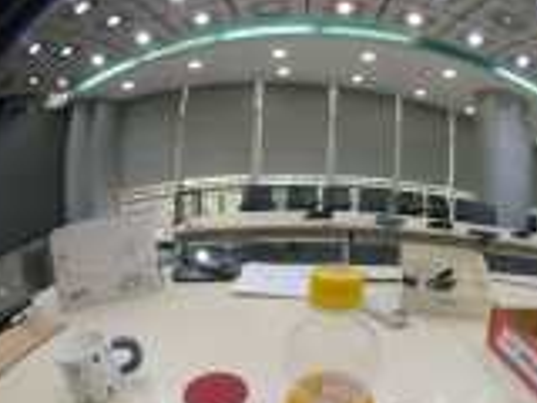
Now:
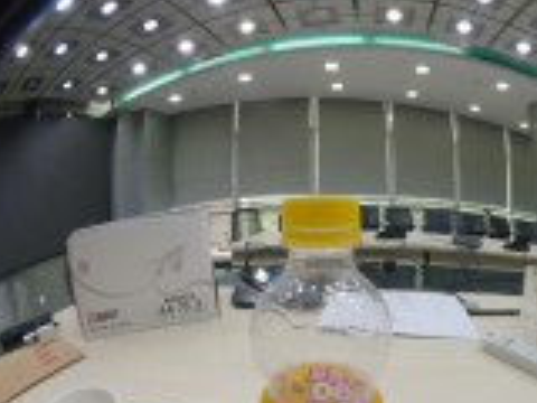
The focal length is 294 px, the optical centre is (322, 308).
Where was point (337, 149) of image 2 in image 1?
[279, 131]
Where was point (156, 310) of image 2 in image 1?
[116, 287]
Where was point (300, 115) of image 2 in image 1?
[245, 99]
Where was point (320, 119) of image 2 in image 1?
[264, 102]
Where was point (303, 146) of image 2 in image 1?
[247, 128]
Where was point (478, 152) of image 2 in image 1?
[420, 135]
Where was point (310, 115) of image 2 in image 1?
[255, 99]
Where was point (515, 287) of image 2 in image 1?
hidden
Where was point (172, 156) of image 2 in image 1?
[121, 141]
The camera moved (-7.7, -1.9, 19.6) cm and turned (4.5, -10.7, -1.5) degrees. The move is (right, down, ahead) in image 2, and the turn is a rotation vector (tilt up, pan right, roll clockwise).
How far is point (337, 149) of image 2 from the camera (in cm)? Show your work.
In image 1: (279, 131)
Lens distortion: too large to triangulate
Estimated depth ≈ 459.5 cm
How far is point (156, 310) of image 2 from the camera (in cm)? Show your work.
In image 1: (116, 287)
Lens distortion: too large to triangulate
Estimated depth ≈ 51.7 cm
